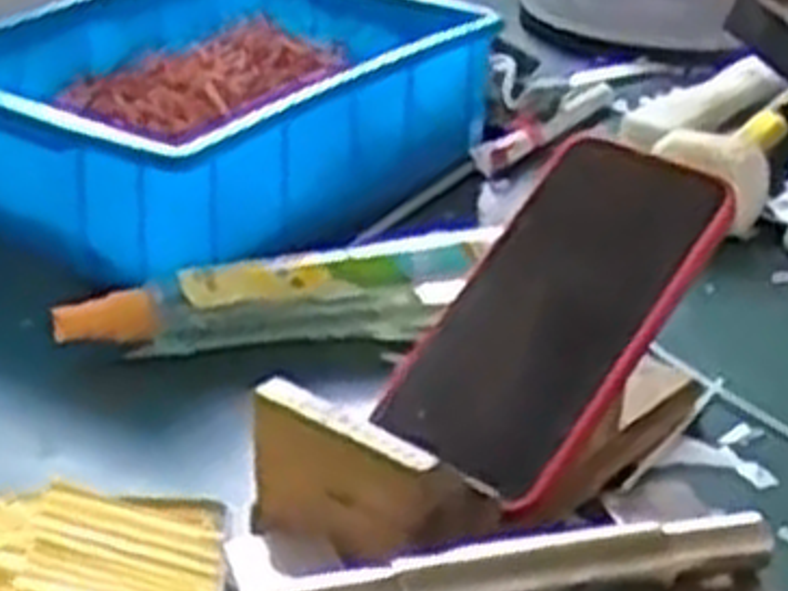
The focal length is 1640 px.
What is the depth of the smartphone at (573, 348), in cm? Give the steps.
Opposite edges: (669, 159), (453, 469)
Actual size across the line of sight ≈ 14.7 cm
Apparent size = √((669 − 453)² + (469 − 159)²) = 378 px
Distance from the camera = focal length × actual size / apparent size = 1640 × 14.7 / 378 = 63.8 cm
